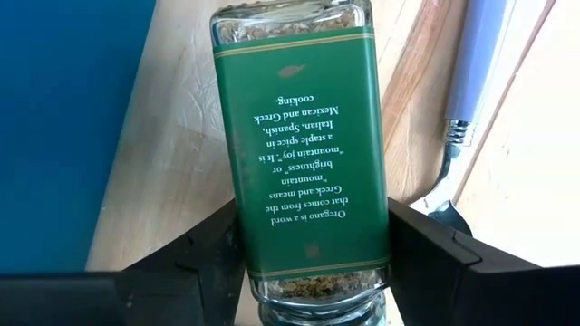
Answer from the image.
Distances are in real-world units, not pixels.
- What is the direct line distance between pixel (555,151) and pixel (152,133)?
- approximately 168mm
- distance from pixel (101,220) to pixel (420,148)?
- approximately 141mm
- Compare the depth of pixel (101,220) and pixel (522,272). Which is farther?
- pixel (101,220)
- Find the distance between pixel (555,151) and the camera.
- approximately 122mm
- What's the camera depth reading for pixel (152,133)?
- approximately 123mm
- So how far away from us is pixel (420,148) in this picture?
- approximately 122mm
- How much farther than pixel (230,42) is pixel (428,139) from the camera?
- approximately 47mm
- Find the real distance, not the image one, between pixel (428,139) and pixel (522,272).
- approximately 83mm
